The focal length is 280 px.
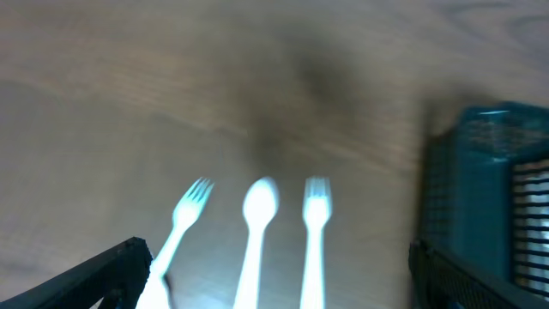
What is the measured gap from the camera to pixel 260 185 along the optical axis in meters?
0.315

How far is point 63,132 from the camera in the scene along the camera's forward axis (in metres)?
0.321

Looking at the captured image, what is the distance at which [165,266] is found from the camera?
0.293 m

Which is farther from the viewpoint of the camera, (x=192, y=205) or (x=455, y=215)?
(x=192, y=205)

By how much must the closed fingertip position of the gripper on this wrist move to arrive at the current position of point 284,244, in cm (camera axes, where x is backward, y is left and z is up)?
(-21.2, -0.9, -6.4)

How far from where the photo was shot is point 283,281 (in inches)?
11.78

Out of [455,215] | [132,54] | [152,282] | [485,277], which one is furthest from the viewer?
[132,54]

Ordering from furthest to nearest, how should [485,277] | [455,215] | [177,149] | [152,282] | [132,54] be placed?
[132,54] > [177,149] > [152,282] > [455,215] > [485,277]

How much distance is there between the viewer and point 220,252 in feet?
0.991

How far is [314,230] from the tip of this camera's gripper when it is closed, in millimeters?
225

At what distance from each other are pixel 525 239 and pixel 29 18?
64.3 cm

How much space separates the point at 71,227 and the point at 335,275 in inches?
11.51

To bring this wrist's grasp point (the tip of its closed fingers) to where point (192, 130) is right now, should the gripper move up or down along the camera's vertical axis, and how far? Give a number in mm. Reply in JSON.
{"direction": "up", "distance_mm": 63}

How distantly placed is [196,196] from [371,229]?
7.88 inches

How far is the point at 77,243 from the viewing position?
29.6 cm

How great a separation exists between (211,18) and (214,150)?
7.06 inches

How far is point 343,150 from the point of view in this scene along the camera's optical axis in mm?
334

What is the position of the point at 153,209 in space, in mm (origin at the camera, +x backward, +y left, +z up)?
(-308, 137, -60)

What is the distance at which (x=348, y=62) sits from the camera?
361mm

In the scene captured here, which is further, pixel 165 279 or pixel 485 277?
pixel 165 279

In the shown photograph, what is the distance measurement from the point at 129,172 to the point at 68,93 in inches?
4.98

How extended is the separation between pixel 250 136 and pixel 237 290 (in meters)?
0.170

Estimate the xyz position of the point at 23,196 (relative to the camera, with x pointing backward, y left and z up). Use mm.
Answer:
(-304, 279, -45)

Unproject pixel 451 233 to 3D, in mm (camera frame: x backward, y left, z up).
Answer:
(-235, -149, -66)

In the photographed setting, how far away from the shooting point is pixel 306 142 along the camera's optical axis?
334 mm

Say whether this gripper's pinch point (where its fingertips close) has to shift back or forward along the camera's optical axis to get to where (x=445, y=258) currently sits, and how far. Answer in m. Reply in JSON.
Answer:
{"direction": "back", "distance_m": 0.019}
